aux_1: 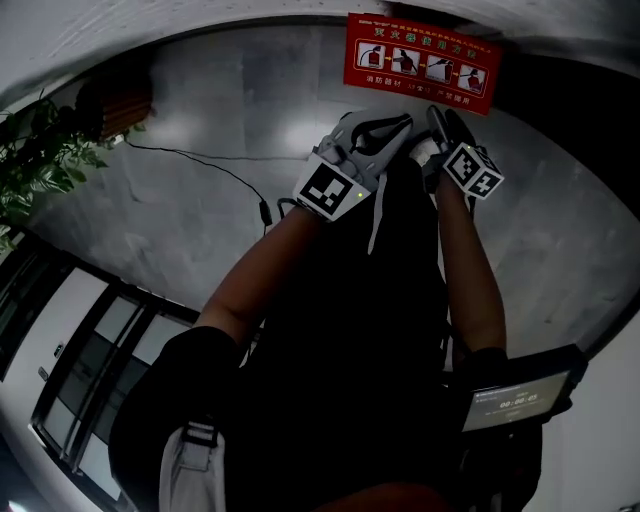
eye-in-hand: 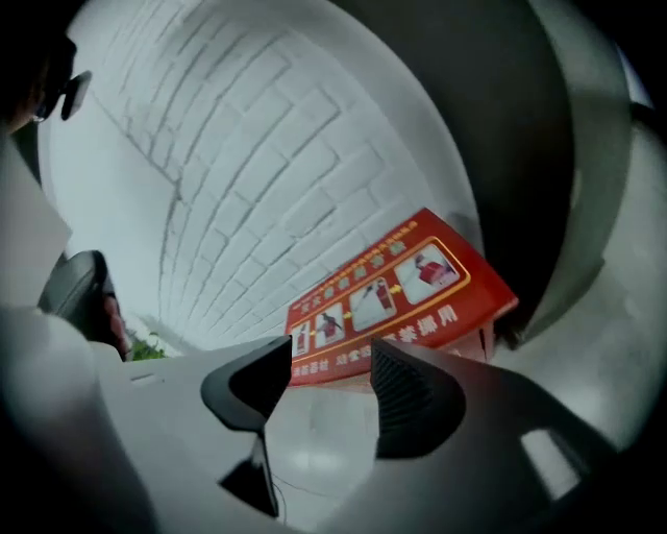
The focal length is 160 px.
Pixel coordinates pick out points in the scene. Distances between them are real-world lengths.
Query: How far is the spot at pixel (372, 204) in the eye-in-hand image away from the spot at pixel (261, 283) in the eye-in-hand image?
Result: 366 mm
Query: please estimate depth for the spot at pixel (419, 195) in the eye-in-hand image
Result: 273 mm
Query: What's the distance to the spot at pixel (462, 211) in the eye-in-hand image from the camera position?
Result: 274 mm
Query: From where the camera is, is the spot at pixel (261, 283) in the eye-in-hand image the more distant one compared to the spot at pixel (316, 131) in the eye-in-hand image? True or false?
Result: true
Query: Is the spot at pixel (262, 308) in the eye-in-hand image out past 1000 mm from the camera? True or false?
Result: false
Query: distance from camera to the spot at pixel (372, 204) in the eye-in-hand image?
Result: 293 mm
